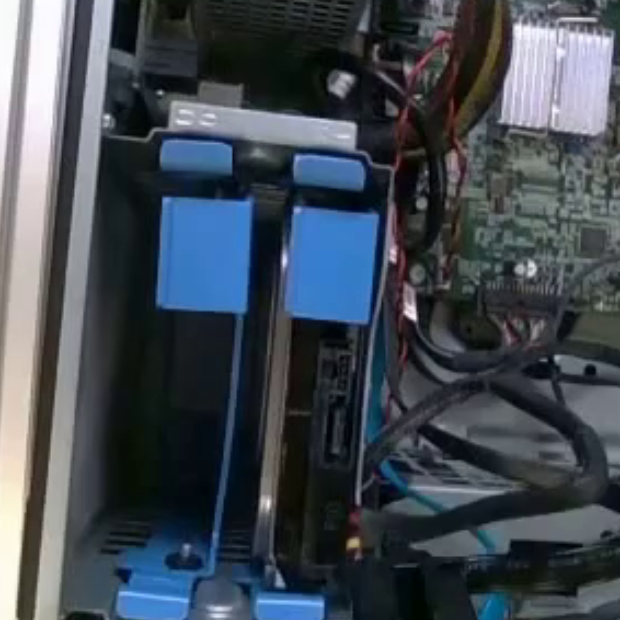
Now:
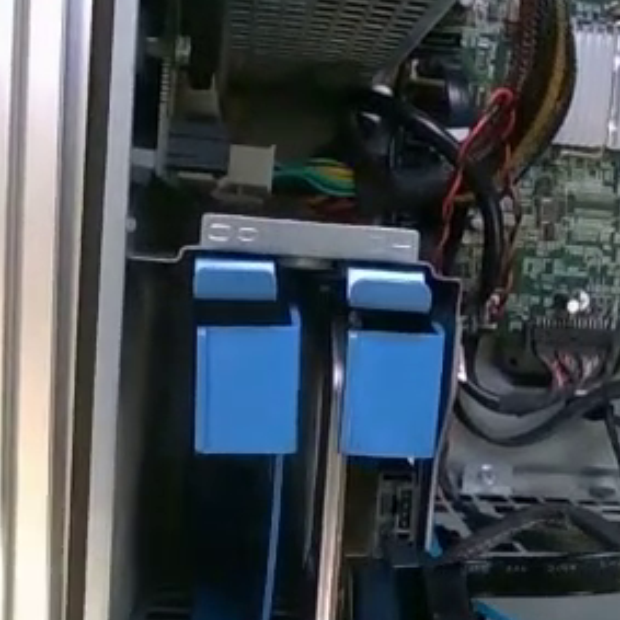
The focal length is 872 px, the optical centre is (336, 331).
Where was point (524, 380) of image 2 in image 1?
[477, 345]
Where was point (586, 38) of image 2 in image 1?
[531, 32]
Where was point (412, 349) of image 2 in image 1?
[350, 224]
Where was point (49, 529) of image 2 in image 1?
[27, 472]
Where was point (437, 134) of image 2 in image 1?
[387, 83]
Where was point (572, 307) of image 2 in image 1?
[520, 273]
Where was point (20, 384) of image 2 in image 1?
[8, 334]
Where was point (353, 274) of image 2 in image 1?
[299, 157]
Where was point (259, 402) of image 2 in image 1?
[215, 266]
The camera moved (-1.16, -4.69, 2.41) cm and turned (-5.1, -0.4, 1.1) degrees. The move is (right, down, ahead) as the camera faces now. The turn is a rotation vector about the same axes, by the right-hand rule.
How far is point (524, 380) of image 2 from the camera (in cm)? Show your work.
In image 1: (477, 345)
Lens distortion: small
Corrected for the turn = (477, 345) rotated by (5.1, 0.4, -1.1) degrees = (483, 264)
Shift in y = 264 − 380 = -116 px
Pixels from centre = 264 − 331 = -67 px
Depth = (focal length × move down − pixels from centre × move ahead) / shift = (872 × (-4.69) − (-67) × 2.41) / (-116) = (-4089.68 − (-161.47)) / (-116) = -3928.21 / (-116) = 33.9 cm
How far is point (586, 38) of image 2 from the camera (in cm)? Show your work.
In image 1: (531, 32)
Lens distortion: small
Corrected for the turn = (531, 32) rotated by (5.1, 0.4, -1.1) degrees = (538, -62)
Shift in y = -62 − 38 = -100 px
Pixels from centre = -62 − 331 = -393 px
Depth = (focal length × move down − pixels from centre × move ahead) / shift = (872 × (-4.69) − (-393) × 2.41) / (-100) = (-4089.68 − (-947.13)) / (-100) = -3142.55 / (-100) = 31.4 cm
